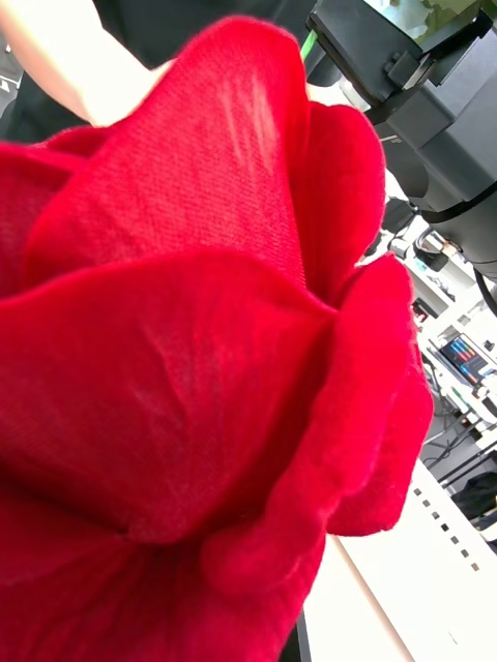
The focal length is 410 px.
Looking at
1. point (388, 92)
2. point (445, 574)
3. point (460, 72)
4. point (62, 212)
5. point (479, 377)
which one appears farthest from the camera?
point (479, 377)

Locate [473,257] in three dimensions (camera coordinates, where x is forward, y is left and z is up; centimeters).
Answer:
(26.5, -14.9, 4.9)

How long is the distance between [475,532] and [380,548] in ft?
0.658

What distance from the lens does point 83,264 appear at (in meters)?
0.061

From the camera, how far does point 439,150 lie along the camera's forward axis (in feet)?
0.681

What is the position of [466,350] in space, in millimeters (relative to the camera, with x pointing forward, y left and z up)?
(3012, -1641, -141)

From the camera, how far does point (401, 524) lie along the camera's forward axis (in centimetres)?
79.3

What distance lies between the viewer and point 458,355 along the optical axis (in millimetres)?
3020

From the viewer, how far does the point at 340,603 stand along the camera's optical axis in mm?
553

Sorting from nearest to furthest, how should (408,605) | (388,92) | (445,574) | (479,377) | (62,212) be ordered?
(62,212), (388,92), (408,605), (445,574), (479,377)

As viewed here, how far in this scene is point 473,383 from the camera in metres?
2.808

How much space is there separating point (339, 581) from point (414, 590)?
181 millimetres

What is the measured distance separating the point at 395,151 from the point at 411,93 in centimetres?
3.8

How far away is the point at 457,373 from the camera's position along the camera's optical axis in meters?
2.908

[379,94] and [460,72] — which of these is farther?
[379,94]

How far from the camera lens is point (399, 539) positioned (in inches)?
29.67

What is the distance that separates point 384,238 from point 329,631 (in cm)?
211.5

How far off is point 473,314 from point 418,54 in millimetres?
5352

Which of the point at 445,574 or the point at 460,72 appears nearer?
the point at 460,72

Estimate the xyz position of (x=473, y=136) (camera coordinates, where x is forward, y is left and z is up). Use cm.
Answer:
(20.1, -11.4, 9.8)

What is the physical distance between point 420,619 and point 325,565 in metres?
0.192

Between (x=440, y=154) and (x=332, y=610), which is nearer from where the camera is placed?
(x=440, y=154)

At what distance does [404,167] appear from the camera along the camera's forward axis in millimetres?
238
